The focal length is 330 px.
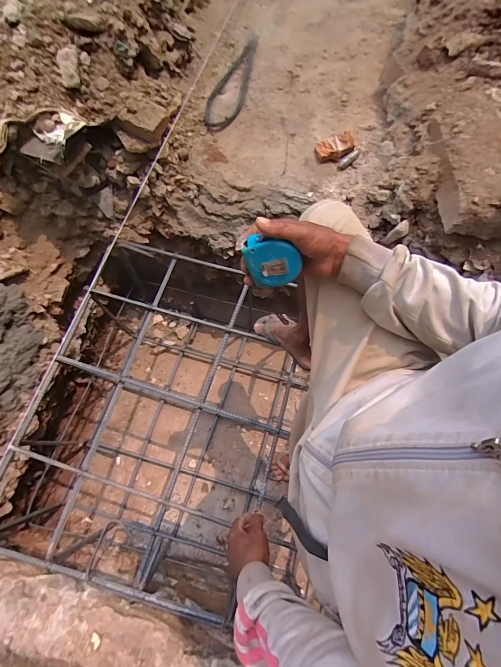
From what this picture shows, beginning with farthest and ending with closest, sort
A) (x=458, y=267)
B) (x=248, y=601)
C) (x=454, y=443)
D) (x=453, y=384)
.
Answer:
1. (x=458, y=267)
2. (x=248, y=601)
3. (x=453, y=384)
4. (x=454, y=443)

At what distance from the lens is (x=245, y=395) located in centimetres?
143.2

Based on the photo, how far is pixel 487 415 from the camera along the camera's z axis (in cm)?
20.5

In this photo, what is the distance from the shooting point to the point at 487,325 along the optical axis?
39.9 centimetres

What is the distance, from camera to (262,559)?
504 millimetres

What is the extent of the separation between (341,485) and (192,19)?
1.368 m

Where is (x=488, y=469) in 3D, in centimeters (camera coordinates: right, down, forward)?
(12.4, 7.0, 17.3)

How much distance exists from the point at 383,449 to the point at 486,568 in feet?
0.359

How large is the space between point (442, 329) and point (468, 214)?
50.6 centimetres

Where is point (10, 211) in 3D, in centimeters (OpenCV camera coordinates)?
(-71.0, -36.0, 98.2)

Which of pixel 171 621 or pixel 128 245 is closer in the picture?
pixel 171 621

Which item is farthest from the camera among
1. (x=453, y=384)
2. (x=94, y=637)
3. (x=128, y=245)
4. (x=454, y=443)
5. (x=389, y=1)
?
(x=389, y=1)

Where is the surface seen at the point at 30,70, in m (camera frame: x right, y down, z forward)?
(-0.521, -0.621, 0.785)

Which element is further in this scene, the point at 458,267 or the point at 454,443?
the point at 458,267

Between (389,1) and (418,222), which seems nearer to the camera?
(418,222)

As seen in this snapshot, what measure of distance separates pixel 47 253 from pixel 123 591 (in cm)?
97.2

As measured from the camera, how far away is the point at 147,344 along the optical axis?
4.889ft

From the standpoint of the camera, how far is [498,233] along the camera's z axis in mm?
808

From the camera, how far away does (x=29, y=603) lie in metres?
0.689

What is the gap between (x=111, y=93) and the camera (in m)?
0.869

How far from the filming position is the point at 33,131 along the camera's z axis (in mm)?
805

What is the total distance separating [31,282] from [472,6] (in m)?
1.465

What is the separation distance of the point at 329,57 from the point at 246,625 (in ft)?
4.987
